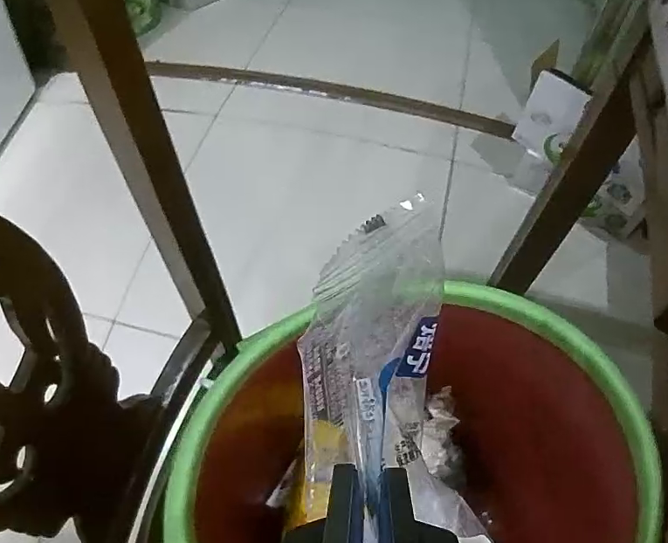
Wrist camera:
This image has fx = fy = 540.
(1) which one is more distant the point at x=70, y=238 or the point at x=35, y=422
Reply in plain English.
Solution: Seen from the camera, of the point at x=70, y=238 and the point at x=35, y=422 the further one is the point at x=70, y=238.
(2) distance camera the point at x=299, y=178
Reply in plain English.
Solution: Seen from the camera, the point at x=299, y=178 lies at a depth of 118 cm.
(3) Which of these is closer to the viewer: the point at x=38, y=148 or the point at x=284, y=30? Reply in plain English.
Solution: Measured from the camera, the closer of the point at x=38, y=148 and the point at x=284, y=30 is the point at x=38, y=148.
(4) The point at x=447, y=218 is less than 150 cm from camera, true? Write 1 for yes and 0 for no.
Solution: 1
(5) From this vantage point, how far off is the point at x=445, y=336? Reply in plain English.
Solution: The z-distance from the camera to the point at x=445, y=336 is 31 cm.
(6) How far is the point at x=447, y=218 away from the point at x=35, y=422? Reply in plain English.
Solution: The vector from the point at x=447, y=218 to the point at x=35, y=422 has a length of 99 cm.
